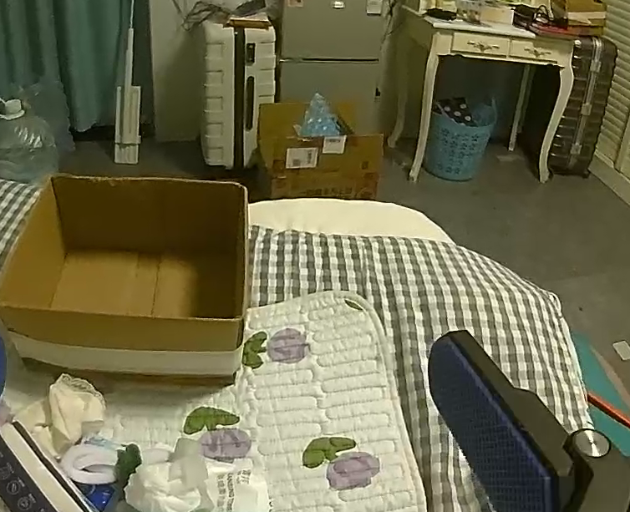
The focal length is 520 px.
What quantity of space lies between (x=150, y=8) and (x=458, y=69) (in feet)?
4.741

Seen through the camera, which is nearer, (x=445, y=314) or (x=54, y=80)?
(x=445, y=314)

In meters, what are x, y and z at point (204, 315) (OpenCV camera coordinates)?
(-0.117, 0.065, 0.545)

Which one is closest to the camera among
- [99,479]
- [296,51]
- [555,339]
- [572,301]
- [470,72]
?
[99,479]

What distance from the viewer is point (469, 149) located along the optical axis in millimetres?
2161

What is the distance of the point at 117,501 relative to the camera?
14.73 inches

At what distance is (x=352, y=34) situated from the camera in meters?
1.860

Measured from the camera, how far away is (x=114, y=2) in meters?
1.956

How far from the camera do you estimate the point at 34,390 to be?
0.443 metres

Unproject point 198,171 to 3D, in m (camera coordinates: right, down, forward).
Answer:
(-0.493, -0.357, 2.131)

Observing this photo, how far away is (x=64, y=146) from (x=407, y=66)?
1.620 metres

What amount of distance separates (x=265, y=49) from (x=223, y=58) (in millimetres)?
158

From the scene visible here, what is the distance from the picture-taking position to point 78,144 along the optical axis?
225.3 centimetres

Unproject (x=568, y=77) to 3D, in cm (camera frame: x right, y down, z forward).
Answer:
(118.6, -74.6, 204.2)

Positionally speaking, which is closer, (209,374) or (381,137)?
(209,374)

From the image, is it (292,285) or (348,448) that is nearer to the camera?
(348,448)

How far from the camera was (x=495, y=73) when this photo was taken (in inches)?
91.89

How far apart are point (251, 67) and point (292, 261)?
4.573ft

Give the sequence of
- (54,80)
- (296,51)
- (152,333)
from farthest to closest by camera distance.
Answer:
(54,80) → (296,51) → (152,333)

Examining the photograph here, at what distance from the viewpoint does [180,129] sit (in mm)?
2316

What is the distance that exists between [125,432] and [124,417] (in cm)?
1.7

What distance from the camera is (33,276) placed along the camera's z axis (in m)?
0.468

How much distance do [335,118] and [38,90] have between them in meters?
1.307
